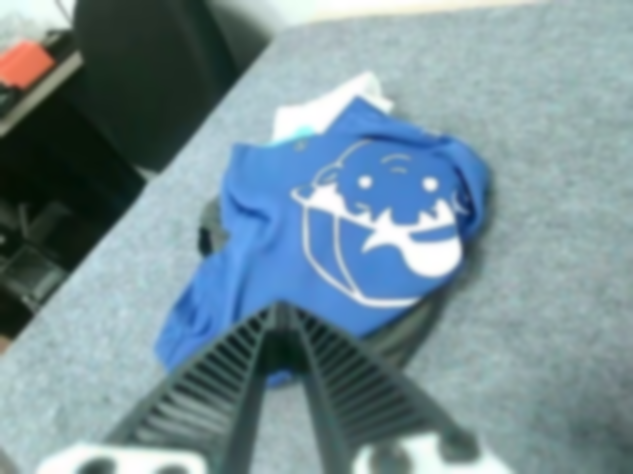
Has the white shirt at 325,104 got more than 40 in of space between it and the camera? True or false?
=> False
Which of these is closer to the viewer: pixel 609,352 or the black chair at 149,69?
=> Pixel 609,352, by the look of it.
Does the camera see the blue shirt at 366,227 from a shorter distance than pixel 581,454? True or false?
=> False
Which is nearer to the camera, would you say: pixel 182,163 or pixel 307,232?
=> Closer: pixel 307,232
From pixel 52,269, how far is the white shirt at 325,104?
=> I get 51.4 in.
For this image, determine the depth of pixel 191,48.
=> Looks like 23.5 in.
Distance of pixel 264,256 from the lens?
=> That's 11.7 in.
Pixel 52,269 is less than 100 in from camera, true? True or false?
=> True
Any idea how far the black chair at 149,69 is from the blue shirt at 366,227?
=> About 21.5 in apart.
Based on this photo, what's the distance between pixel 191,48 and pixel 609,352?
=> Best guess: 22.6 in.
